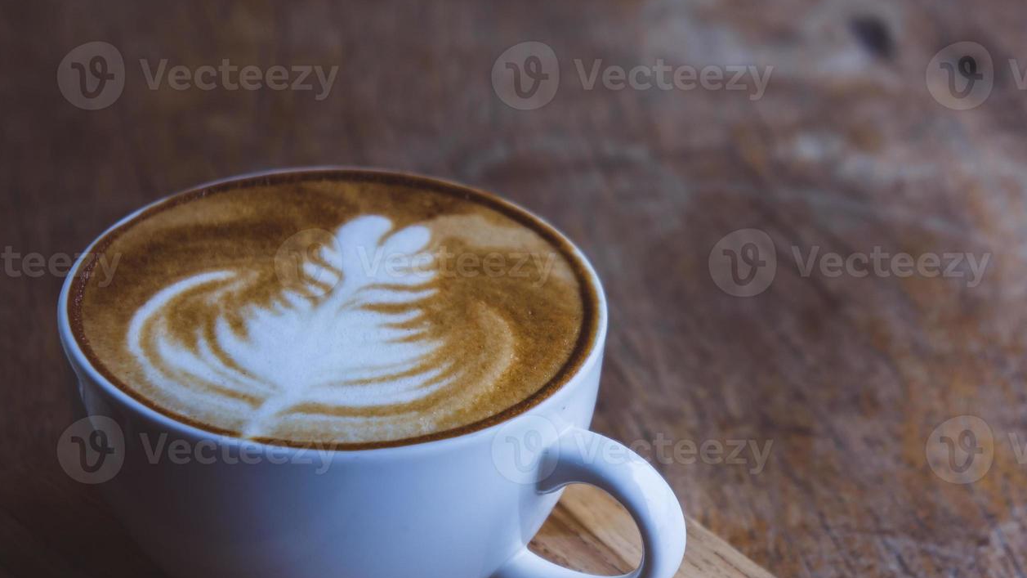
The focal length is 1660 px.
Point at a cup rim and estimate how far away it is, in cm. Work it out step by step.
Position in the image: (298, 446)
Edge pixels: (62, 330), (606, 325)
Apparent size = sqrt((606 - 62)^2 + (330 - 325)^2) = 544 px
Physical size ≈ 9.9 cm
Depth = focal length * physical size / apparent size = 1660 * 9.9 / 544 = 30.2 cm
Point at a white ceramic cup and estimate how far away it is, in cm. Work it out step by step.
Position in the image: (370, 505)
Edge pixels: (62, 462), (683, 529)
Apparent size = sqrt((683 - 62)^2 + (529 - 462)^2) = 625 px
Physical size ≈ 11.4 cm
Depth = focal length * physical size / apparent size = 1660 * 11.4 / 625 = 30.3 cm
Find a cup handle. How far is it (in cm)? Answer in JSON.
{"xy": [643, 510], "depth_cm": 30.0}
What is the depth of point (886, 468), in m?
0.394
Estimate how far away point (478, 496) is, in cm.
30.1
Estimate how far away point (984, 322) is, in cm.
44.8
